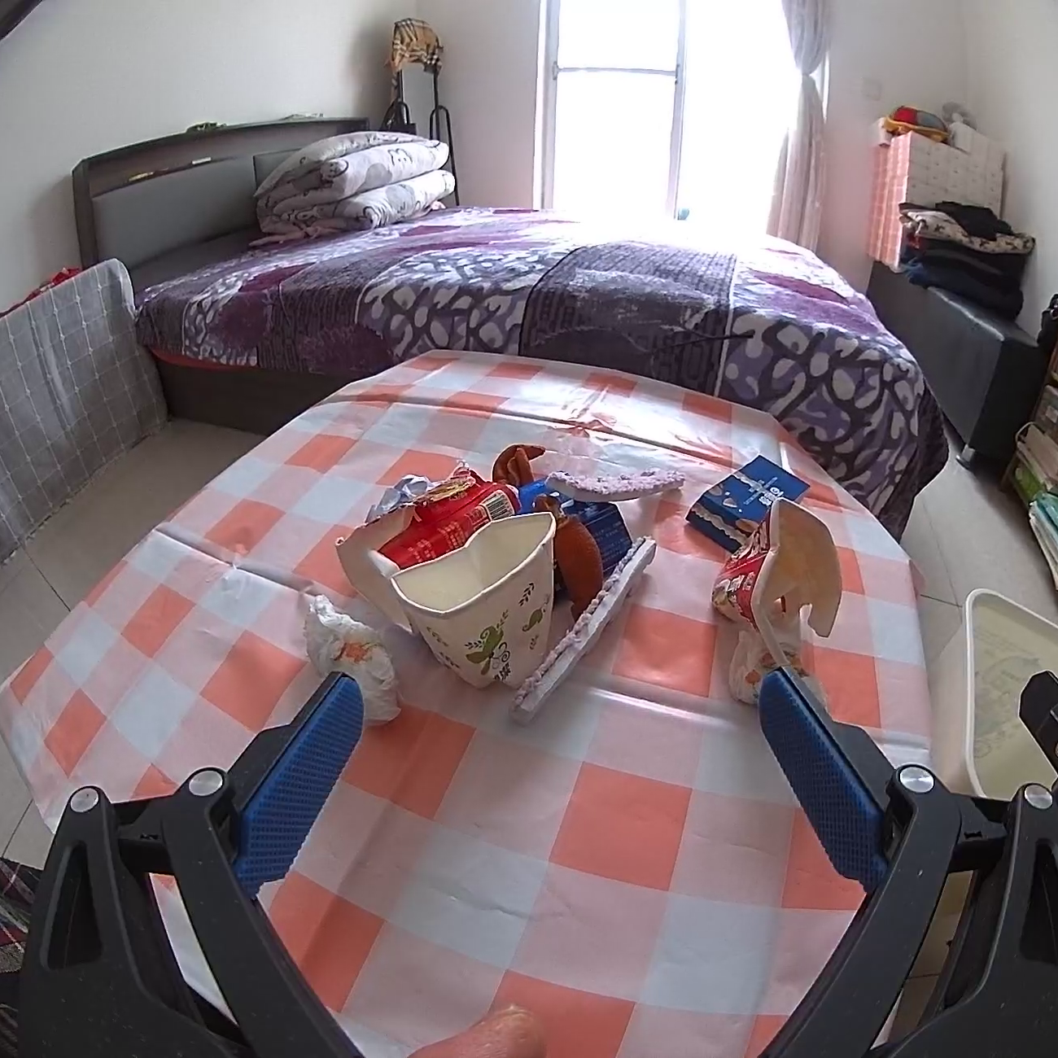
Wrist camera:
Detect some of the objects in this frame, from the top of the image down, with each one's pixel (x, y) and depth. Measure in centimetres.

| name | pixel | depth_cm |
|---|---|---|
| folded quilt | [308, 159] | 113.6 |
| folded quilt | [360, 171] | 123.6 |
| folded quilt | [412, 198] | 148.1 |
| purple patterned bedspread | [767, 325] | 53.6 |
| red snack wrapper | [455, 509] | 27.2 |
| blue cardboard box | [727, 513] | 35.2 |
| red snack wrapper | [733, 590] | 26.6 |
| crumpled white tissue | [334, 641] | 24.5 |
| crumpled white tissue | [752, 657] | 25.1 |

